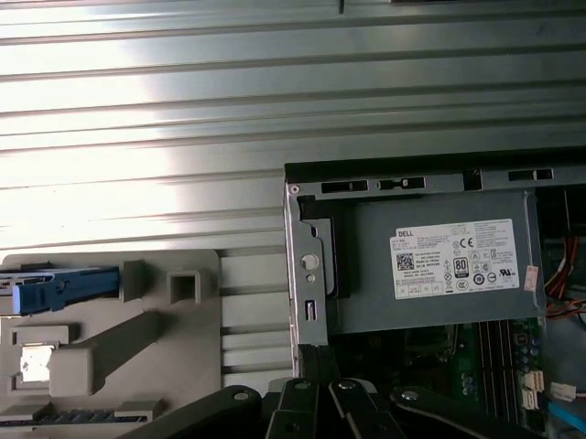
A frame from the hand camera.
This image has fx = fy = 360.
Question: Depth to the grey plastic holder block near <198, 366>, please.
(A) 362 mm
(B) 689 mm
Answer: A

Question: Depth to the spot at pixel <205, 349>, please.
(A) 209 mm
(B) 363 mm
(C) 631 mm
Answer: B

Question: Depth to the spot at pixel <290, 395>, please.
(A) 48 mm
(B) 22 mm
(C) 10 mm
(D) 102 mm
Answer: D

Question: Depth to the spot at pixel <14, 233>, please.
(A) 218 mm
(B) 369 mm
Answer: B

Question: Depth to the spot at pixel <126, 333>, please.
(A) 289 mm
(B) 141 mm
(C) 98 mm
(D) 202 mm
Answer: A

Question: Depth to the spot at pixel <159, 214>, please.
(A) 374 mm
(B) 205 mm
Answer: A

